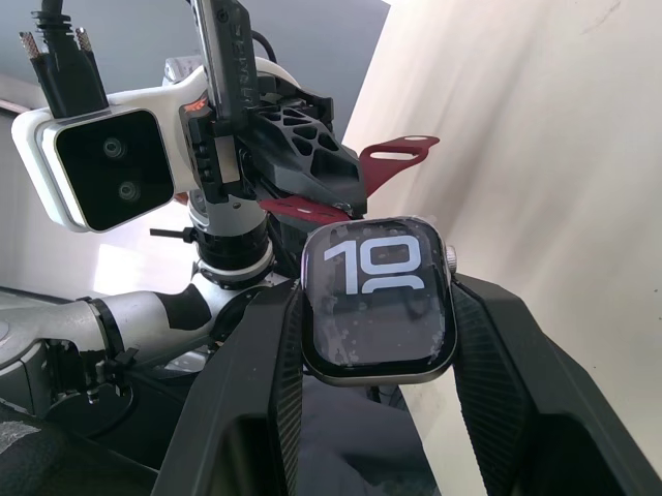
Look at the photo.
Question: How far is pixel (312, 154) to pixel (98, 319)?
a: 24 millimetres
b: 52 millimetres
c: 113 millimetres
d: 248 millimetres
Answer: d: 248 millimetres

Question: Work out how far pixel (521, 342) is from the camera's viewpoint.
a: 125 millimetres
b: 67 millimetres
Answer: b: 67 millimetres

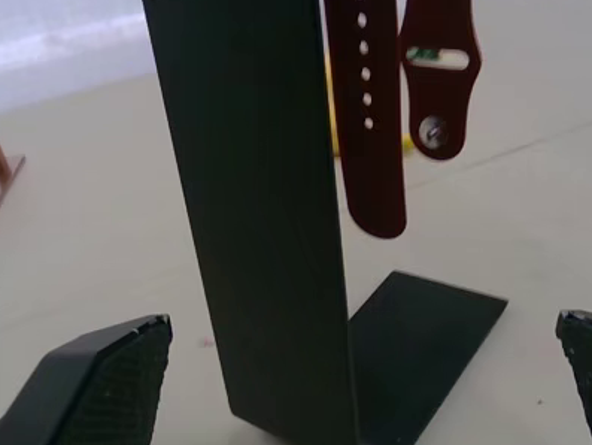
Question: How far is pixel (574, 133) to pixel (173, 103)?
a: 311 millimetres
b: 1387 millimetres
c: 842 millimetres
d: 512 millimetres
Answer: a: 311 millimetres

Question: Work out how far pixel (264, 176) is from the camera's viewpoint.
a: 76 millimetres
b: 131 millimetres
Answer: b: 131 millimetres

